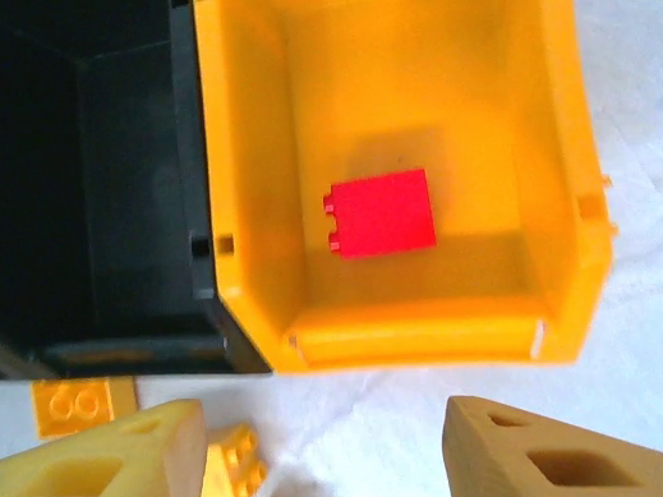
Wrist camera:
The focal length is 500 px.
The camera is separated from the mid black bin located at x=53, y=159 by 24.5 centimeters.
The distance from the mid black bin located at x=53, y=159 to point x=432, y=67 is 19.0 centimeters.
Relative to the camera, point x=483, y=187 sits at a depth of 22.4 centimeters.
